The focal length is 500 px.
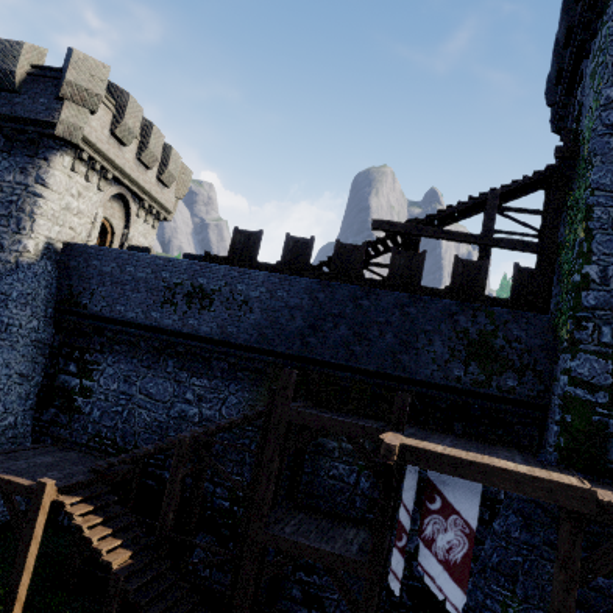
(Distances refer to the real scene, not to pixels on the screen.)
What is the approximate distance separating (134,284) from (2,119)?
306 inches

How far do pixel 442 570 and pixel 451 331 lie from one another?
22.9 ft

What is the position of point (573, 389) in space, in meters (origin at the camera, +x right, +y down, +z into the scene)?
(6.59, 2.01, 12.38)

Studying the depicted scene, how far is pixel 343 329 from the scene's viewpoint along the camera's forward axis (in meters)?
16.2

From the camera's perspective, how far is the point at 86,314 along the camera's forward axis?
18664 mm

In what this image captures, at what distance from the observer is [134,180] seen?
22.9 meters

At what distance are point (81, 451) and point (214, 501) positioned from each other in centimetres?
462

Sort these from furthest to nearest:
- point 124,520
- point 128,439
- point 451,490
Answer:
1. point 128,439
2. point 124,520
3. point 451,490

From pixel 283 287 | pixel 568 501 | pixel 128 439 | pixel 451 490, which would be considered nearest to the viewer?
pixel 568 501

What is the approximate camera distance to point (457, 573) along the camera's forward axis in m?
10.3

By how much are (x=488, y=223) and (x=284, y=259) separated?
7224mm

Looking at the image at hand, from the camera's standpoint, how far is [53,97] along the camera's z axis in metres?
17.9

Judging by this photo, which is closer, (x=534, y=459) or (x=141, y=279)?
(x=534, y=459)

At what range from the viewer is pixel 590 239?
503 inches

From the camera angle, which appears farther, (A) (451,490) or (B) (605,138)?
(B) (605,138)

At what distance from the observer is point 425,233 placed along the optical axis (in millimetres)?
17144

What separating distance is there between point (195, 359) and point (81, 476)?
525 centimetres

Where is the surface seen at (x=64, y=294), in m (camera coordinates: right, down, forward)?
(-9.19, -0.52, 19.06)

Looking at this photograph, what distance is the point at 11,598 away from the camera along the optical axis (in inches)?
479

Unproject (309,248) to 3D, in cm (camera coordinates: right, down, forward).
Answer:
(12, -211, 1783)

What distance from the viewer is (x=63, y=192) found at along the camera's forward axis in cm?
1878

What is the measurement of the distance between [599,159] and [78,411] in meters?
18.8

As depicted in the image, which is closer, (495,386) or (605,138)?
(605,138)
